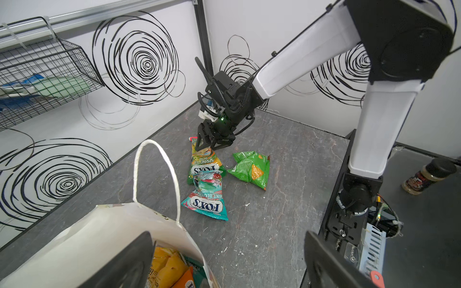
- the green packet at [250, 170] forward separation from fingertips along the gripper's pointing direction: 0.34 meters.
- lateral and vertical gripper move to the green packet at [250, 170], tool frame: Right 0.07 meters, then down 0.20 meters.
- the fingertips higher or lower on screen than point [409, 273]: Higher.
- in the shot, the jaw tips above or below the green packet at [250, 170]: Below.
